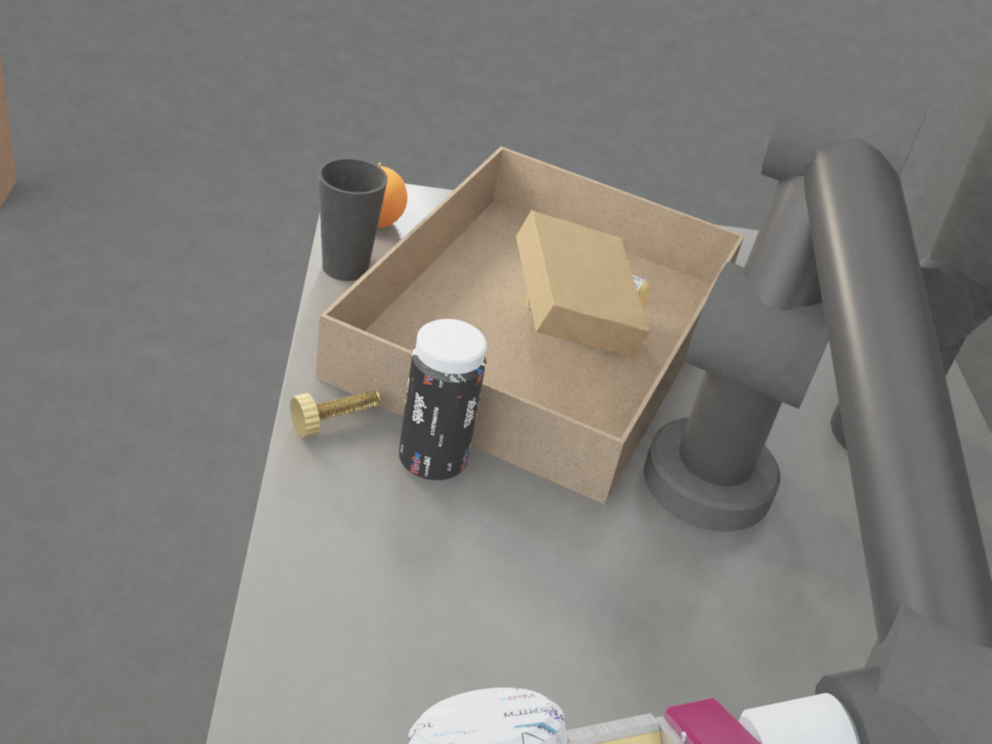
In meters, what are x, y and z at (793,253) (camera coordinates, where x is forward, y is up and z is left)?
(0.908, 0.093, -0.233)

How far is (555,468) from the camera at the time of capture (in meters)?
1.035

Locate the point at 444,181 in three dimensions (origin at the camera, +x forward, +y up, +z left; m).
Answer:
(2.742, 0.451, 0.122)

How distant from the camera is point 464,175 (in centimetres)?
277.6

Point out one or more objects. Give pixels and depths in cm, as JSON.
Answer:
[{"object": "box", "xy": [580, 285], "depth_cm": 110.6}, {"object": "jar", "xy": [442, 399], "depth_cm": 95.6}]

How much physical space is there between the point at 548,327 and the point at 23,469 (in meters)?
1.134

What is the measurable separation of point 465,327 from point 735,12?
3227 mm

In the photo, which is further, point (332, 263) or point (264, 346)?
point (264, 346)

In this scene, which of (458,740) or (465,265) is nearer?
(458,740)

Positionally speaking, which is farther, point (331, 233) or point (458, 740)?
point (331, 233)

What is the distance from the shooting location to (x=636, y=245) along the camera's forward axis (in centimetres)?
134.2

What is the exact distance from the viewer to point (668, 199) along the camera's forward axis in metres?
2.838

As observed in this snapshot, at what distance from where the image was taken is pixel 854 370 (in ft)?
2.535

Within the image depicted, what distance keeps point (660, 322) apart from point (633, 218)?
0.142 meters

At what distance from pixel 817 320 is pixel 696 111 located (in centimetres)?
245.0

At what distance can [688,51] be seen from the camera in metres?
3.556

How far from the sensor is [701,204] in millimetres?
2844

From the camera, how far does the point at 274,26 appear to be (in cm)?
324.8
